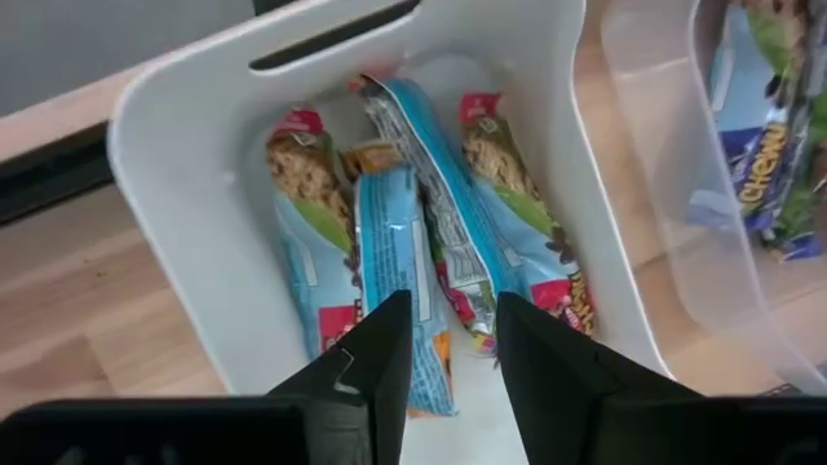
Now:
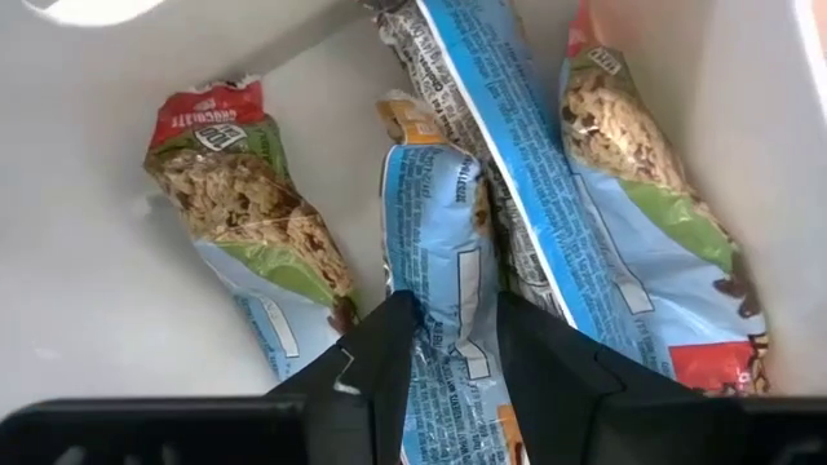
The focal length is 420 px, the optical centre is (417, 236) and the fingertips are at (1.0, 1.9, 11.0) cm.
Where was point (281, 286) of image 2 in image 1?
[320, 233]
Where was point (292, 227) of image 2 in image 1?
[332, 200]
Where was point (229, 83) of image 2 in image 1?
[307, 109]
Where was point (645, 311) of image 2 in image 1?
[517, 266]
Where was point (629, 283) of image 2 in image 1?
[507, 248]
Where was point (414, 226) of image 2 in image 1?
[382, 213]
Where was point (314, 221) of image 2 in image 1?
[344, 199]
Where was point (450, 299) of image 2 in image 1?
[408, 254]
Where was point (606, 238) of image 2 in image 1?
[489, 218]
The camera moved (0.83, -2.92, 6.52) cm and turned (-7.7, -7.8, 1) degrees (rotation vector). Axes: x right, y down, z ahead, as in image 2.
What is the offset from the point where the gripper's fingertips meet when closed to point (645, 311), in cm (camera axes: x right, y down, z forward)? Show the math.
Same point in image 1: (517, 266)
Lens distortion: small
Corrected for the turn = (517, 266) rotated by (7.7, 7.8, -1) degrees = (580, 207)
Parallax in y = 207 − 311 = -104 px
Pixels from centre = 207 − 236 = -29 px
Depth = (focal length × move down − pixels from centre × move ahead) / parallax = (420 × (-2.92) − (-29) × 6.52) / (-104) = (-1226.4 − (-189.08)) / (-104) = -1037.32 / (-104) = 10.0 cm
Right of the camera = (x − centre x) × depth / focal length = (645 − 417) × 10.0 / 420 = 5.4 cm
Down from the camera = (y − centre y) × depth / focal length = (311 − 236) × 10.0 / 420 = 1.8 cm
From the fingertips = (right, down, depth) − fingertips = (5.4, 1.8, 10.0) − (1.0, 1.9, 11.0) = (4.4, -0.1, -1.0) cm
Between the fingers? maybe
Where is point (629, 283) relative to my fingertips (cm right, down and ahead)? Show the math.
Same point in image 1: (507, 248)
Lens distortion: small
Corrected for the turn = (507, 248) rotated by (7.7, 7.8, -1) degrees = (569, 188)
Parallax in y = 188 − 283 = -95 px
Pixels from centre = 188 − 236 = -48 px
Depth = (focal length × move down − pixels from centre × move ahead) / parallax = (420 × (-2.92) − (-48) × 6.52) / (-95) = (-1226.4 − (-312.96)) / (-95) = -913.44 / (-95) = 9.6 cm
Right of the camera = (x − centre x) × depth / focal length = (629 − 417) × 9.6 / 420 = 4.8 cm
Down from the camera = (y − centre y) × depth / focal length = (283 − 236) × 9.6 / 420 = 1.1 cm
From the fingertips = (right, down, depth) − fingertips = (4.8, 1.1, 9.6) − (1.0, 1.9, 11.0) = (3.8, -0.8, -1.4) cm
Between the fingers? maybe
